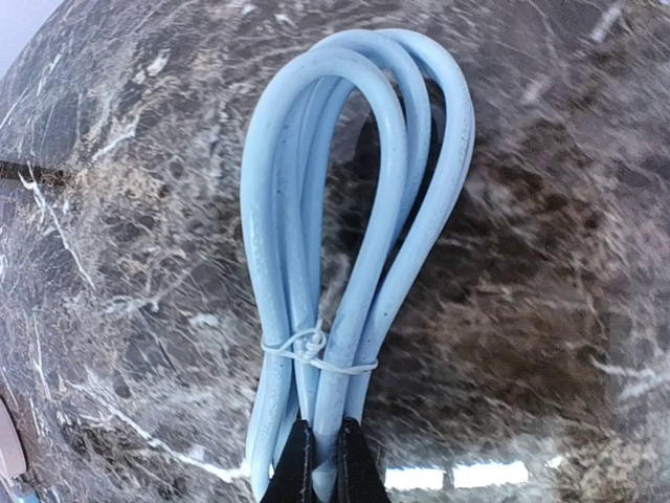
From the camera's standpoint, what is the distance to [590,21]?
0.270ft

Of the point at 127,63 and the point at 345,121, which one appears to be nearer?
the point at 345,121

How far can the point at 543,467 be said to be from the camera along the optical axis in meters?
0.09

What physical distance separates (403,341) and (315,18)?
12.4 cm

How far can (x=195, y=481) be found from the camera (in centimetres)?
14.7

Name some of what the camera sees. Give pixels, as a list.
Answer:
- thin white wire tie (314, 352)

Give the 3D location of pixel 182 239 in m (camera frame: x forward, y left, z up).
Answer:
(0.145, 0.061, 0.005)

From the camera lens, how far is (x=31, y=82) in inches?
9.03

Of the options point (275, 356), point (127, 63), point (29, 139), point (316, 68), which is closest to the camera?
point (316, 68)

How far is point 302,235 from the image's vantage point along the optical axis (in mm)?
85

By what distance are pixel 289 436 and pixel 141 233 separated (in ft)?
0.40

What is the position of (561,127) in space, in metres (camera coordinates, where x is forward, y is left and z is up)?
(0.090, -0.073, 0.039)

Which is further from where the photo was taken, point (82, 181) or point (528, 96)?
point (82, 181)

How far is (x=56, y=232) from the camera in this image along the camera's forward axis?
0.19m

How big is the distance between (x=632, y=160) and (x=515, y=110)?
0.139 ft

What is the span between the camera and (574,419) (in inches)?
3.45

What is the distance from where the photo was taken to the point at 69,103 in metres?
0.19

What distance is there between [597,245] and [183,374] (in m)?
0.17
